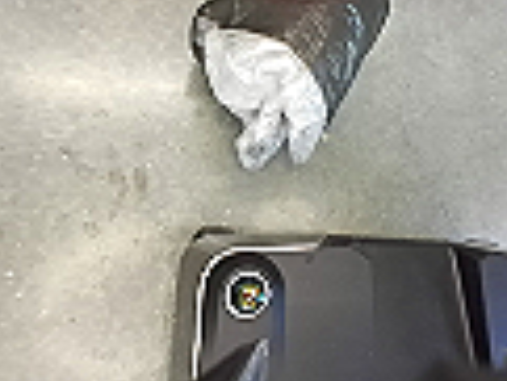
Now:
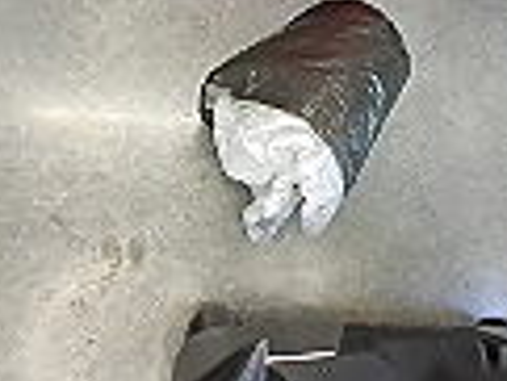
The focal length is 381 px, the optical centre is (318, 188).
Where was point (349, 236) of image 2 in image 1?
[337, 169]
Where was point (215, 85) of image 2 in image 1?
[206, 18]
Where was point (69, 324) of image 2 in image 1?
[83, 243]
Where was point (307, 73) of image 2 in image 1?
[288, 2]
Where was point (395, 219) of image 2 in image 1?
[380, 154]
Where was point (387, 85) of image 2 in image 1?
[366, 19]
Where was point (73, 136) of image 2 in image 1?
[75, 74]
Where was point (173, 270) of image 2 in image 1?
[175, 197]
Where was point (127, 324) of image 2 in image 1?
[136, 244]
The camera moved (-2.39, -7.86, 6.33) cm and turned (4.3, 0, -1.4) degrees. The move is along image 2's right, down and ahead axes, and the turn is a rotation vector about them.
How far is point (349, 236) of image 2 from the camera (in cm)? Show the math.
Same point in image 1: (337, 169)
Lens distortion: small
With the camera's turn undone = (337, 169) rotated by (-4.3, 0, 1.4) degrees = (337, 198)
Disparity in y = 198 - 236 = -38 px
Pixels from centre = 198 - 188 = 10 px
Depth = (focal length × move down - pixels from centre × move ahead) / disparity = (381 × (-7.86) - 10 × 6.33) / (-38) = (-2994.66 - 63.3) / (-38) = -3057.96 / (-38) = 80.5 cm
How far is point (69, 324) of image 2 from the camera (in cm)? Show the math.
Same point in image 1: (83, 243)
Lens distortion: small
With the camera's turn undone = (83, 243) rotated by (-4.3, 0, 1.4) degrees = (78, 267)
Disparity in y = 267 - 324 = -57 px
Pixels from centre = 267 - 188 = 79 px
Depth = (focal length × move down - pixels from centre × move ahead) / disparity = (381 × (-7.86) - 79 × 6.33) / (-57) = (-2994.66 - 500.07) / (-57) = -3494.73 / (-57) = 61.3 cm
